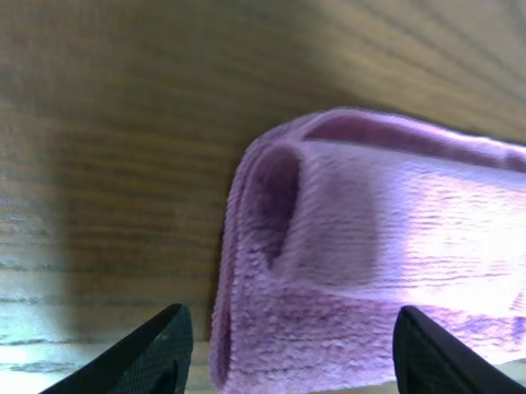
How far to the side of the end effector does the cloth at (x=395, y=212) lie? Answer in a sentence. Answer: Lining my fingers up with the cloth at (x=395, y=212) takes a sideways move of 4 cm to the right.
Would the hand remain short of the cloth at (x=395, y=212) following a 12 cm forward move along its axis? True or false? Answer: false
